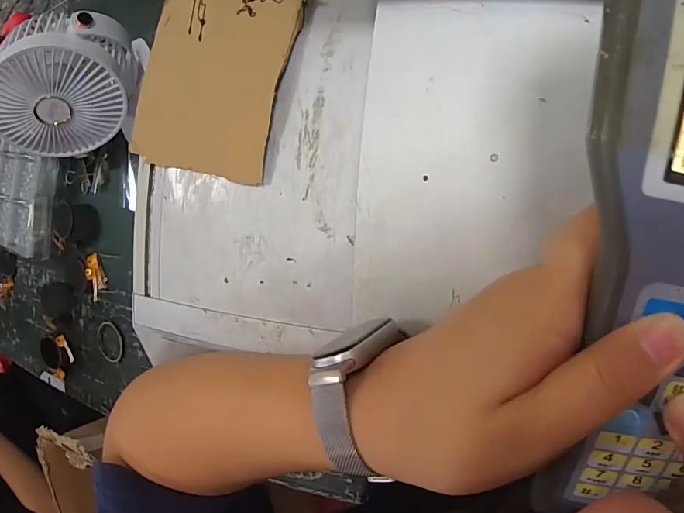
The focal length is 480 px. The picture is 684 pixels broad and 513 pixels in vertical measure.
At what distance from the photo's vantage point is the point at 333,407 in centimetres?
15.4

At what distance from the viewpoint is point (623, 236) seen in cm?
9.9

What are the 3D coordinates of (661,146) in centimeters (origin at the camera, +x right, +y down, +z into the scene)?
(6.7, -2.3, 8.3)

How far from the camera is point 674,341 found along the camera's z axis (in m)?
0.097

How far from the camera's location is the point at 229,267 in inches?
10.33

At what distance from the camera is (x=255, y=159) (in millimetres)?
249

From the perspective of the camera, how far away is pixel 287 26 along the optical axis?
0.236 m

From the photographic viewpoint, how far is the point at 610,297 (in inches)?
4.25

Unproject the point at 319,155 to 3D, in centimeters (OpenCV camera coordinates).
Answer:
(-1.3, -5.0, 23.9)

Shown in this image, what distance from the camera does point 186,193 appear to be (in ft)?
0.897

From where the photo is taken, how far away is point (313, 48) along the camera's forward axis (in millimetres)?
238
